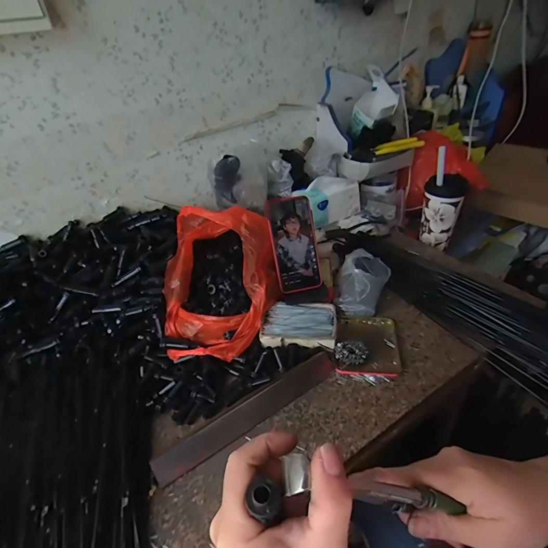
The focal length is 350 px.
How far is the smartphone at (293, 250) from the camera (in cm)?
61.0
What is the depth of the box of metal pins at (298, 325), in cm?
59.5
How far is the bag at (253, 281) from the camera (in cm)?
60.3
